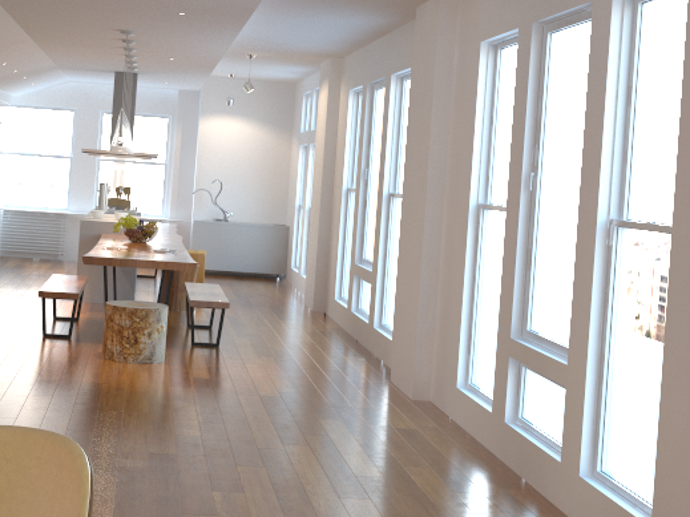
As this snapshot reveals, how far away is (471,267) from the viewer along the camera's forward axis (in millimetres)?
7347

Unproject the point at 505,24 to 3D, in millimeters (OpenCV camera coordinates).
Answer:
(918, -1338, 6757)

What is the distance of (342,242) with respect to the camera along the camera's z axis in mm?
11999

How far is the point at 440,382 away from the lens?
7.77 m

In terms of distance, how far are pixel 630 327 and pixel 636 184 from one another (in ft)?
2.03

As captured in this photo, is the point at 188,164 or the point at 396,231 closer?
the point at 396,231

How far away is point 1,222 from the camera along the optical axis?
1575 centimetres

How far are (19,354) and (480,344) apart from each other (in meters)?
3.40

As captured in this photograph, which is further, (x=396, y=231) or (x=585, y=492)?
(x=396, y=231)

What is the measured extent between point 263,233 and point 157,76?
2850 mm

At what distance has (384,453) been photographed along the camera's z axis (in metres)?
6.36

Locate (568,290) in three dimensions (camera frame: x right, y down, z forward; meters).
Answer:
(1.07, 0.15, 5.82)

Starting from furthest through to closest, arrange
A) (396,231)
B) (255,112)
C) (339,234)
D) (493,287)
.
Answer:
(255,112) > (339,234) > (396,231) > (493,287)

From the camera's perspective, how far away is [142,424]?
6.54 metres

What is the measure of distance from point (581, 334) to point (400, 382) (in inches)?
120

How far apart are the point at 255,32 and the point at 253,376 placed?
3658 mm

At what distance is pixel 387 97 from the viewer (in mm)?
9971

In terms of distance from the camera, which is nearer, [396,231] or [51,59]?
[396,231]

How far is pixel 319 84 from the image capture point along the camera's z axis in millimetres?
13126

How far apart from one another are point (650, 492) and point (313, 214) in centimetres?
846

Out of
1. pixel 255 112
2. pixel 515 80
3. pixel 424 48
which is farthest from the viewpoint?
pixel 255 112

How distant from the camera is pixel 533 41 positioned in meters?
6.30

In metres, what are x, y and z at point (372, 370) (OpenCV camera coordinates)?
(0.20, 0.84, 9.08)
